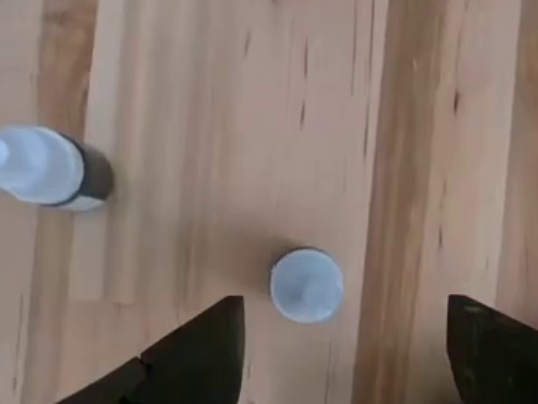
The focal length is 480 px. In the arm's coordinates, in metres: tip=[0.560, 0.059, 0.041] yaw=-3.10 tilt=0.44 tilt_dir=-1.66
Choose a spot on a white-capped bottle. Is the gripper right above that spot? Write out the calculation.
White-capped bottle: pixel (309, 286)
Spot straight below the gripper: (349, 313)
Gap right in the picture ≈ -0.010 m
Gap up in the picture ≈ 0.007 m
Picture right, in the arm's axes = (cos(yaw), sin(yaw)) = (cos(-3.10), sin(-3.10)) = (-0.999, -0.042)
Picture up, in the arm's axes = (-sin(yaw), cos(yaw)) = (0.042, -0.999)
Move = gap right * picture right + gap up * picture up = -0.010 * (-0.999, -0.042) + 0.007 * (0.042, -0.999) = (0.010, -0.007) m
New position = tip + move = (0.560, 0.059) + (0.010, -0.007) = (0.570, 0.052) m
Length of the move = sqrt(0.010^2 + (-0.007)^2) = 0.012 m
Lined up (within 0.02 m)? 0.012 < 0.02, so yes
